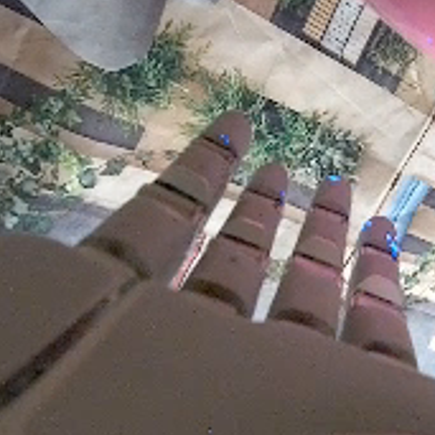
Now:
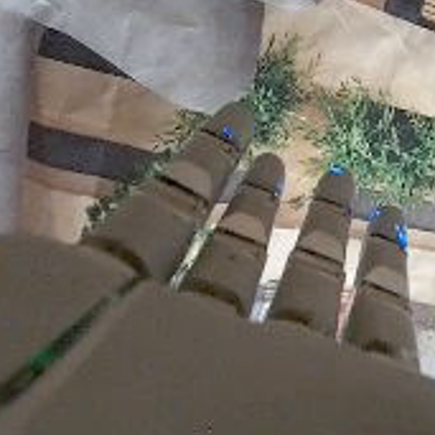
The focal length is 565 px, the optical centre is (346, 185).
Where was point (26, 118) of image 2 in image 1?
out of view
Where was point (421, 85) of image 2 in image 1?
[293, 85]
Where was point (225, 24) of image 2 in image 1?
[131, 1]
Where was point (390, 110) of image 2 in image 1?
[263, 99]
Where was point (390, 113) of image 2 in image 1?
[262, 101]
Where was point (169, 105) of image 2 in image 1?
[71, 54]
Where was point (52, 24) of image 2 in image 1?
out of view
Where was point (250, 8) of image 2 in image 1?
out of view
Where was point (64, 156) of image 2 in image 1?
out of view
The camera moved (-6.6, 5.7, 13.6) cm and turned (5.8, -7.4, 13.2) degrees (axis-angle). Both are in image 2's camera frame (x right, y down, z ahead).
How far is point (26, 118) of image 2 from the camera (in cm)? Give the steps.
In image 1: out of view, so can't triangulate
Depth by eye ~ 45.8 cm
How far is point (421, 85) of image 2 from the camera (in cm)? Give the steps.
In image 1: (293, 85)
Lens distortion: small, but non-square pixels can throw off triangulation
Depth by eye ~ 56.4 cm
